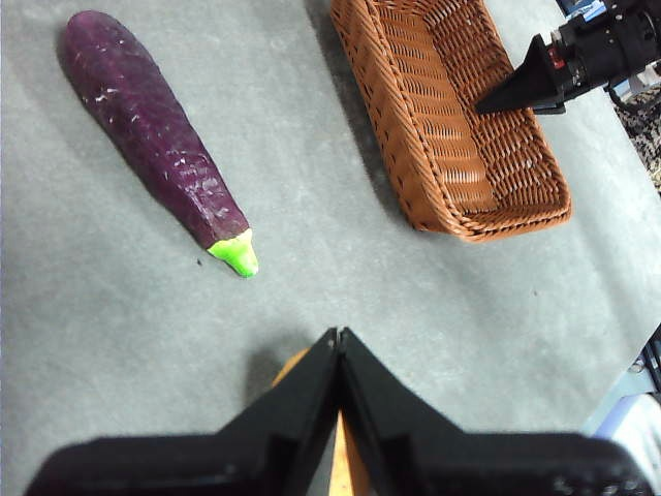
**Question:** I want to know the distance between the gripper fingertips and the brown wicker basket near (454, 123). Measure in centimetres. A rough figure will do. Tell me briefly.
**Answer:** Roughly 40 centimetres.

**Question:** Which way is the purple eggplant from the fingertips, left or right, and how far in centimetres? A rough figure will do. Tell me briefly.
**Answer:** 10 centimetres to the left or so.

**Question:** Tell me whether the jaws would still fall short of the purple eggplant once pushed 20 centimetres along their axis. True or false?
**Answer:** false

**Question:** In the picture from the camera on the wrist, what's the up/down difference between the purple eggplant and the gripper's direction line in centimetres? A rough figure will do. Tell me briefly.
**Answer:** Nudge it 4 centimetres up.

